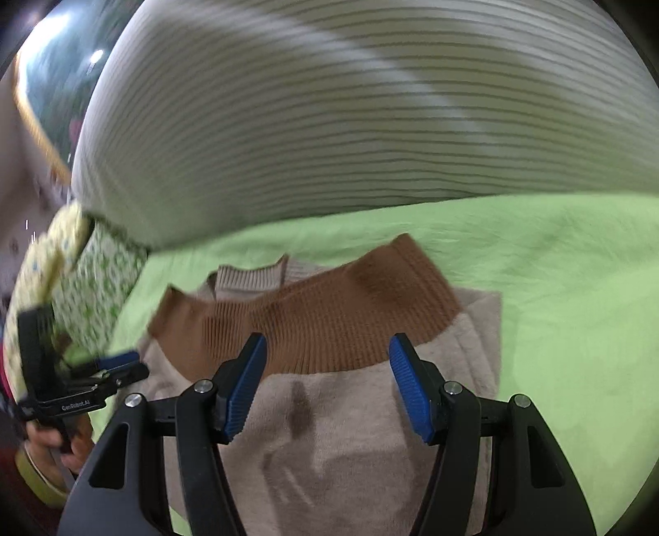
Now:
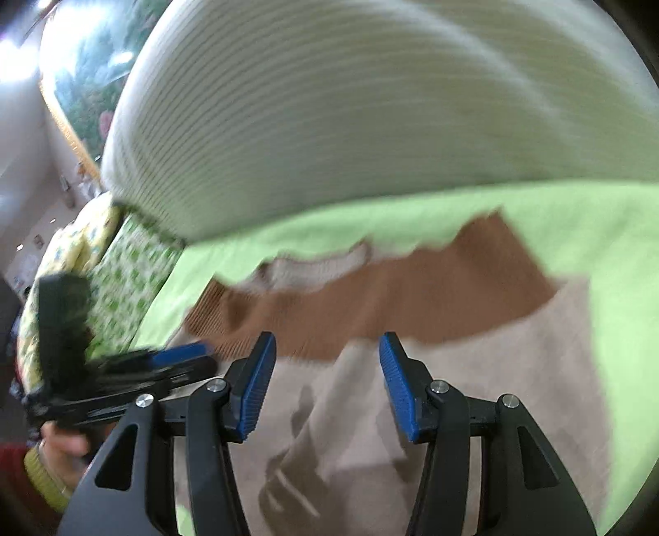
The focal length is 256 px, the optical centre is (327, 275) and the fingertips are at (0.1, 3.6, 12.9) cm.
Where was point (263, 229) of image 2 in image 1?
[212, 242]
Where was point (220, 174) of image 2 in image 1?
[174, 193]
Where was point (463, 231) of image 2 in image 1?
[373, 250]
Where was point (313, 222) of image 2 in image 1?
[252, 237]
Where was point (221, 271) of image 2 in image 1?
[174, 282]
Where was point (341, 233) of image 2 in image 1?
[274, 248]
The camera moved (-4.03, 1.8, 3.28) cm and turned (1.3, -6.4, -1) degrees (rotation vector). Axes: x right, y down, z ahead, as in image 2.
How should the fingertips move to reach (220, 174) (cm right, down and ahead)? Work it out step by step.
Match in image 1: (174, 193)
Lens distortion: too large to triangulate
Depth ≈ 27.7 cm
Right of the camera ≈ -13.2 cm
Down from the camera ≈ -12.3 cm
Offset = (right, down, depth) - fingertips = (-13.2, -12.3, 27.7) - (0.1, 3.6, 12.9) = (-13.3, -15.9, 14.8) cm
Would the fingertips close on that exact spot? no
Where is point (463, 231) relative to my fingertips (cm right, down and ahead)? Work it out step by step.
Match in image 1: (373, 250)
Lens distortion: too large to triangulate
Depth ≈ 17.5 cm
Right of the camera ≈ 10.4 cm
Down from the camera ≈ -3.4 cm
Offset = (right, down, depth) - fingertips = (10.4, -3.4, 17.5) - (0.1, 3.6, 12.9) = (10.3, -7.0, 4.6) cm
Would the fingertips close on that exact spot? no
